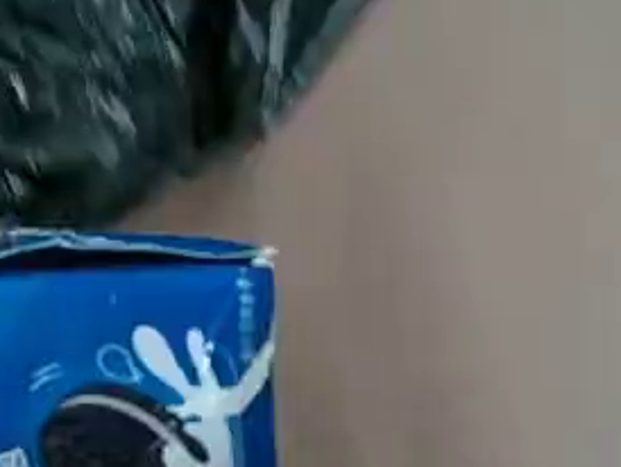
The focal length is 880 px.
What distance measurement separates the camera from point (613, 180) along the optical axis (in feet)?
1.327

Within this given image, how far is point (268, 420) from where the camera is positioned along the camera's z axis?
0.335 ft

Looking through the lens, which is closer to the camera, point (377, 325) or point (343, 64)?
point (343, 64)

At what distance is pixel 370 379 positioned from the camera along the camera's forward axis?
0.453 m

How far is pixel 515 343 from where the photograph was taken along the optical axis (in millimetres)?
432

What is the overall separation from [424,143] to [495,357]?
0.353ft

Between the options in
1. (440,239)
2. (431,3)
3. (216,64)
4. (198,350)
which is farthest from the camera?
(440,239)

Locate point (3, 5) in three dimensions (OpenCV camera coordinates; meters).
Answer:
(-0.153, -0.114, 0.436)

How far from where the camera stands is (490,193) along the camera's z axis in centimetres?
41.7

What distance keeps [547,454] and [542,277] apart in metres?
0.090

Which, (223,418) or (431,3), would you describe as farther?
(431,3)

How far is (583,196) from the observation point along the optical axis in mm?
409

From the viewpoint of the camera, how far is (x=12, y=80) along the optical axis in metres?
0.443

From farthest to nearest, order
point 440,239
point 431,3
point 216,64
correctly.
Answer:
point 440,239, point 431,3, point 216,64

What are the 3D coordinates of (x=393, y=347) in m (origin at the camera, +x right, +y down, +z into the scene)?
(0.040, 0.058, 0.446)

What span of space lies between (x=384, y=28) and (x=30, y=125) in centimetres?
18.0

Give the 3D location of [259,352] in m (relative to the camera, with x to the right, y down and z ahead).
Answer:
(-0.006, 0.014, 0.101)

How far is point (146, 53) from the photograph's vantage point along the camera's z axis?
0.421m

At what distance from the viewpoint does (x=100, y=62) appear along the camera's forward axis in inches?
16.93

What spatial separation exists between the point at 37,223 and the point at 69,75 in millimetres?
75

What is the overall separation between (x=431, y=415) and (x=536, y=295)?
80 mm

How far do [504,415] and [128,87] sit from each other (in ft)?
0.797
